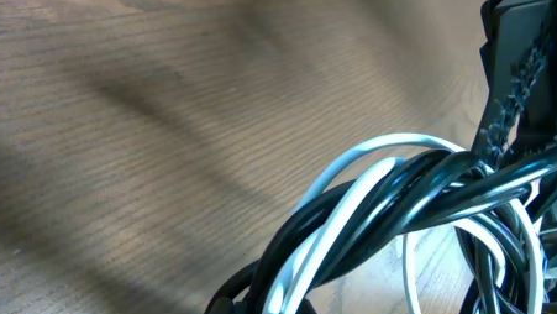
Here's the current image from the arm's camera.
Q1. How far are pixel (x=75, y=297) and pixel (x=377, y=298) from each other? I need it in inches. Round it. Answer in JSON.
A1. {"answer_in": 9}

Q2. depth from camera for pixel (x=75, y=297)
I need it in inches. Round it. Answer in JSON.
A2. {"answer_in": 6}

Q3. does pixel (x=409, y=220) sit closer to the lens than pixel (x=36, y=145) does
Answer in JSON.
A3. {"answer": true}

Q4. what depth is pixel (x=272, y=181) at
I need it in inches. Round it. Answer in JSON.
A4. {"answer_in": 10}

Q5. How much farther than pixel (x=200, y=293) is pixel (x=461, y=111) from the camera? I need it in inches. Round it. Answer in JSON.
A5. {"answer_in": 15}

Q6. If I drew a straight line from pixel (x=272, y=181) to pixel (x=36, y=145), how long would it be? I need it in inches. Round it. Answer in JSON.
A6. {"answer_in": 5}

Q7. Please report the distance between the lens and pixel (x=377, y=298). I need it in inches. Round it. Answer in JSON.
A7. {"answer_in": 12}

